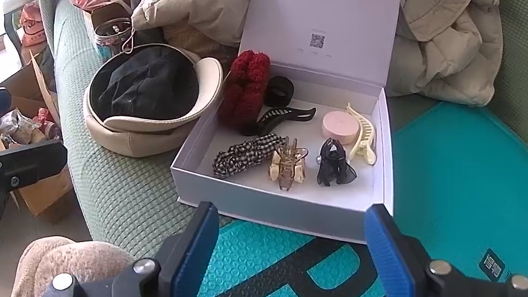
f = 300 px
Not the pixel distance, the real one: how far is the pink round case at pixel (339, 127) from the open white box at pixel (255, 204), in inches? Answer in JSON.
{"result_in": 6.7}
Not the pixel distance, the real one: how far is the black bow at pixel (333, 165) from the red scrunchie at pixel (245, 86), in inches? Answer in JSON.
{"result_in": 6.0}
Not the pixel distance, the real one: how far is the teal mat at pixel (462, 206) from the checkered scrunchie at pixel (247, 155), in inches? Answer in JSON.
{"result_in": 11.6}
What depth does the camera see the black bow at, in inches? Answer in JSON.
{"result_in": 13.8}
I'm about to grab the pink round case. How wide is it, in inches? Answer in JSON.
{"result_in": 2.2}
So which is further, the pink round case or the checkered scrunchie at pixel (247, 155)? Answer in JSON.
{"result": "pink round case"}
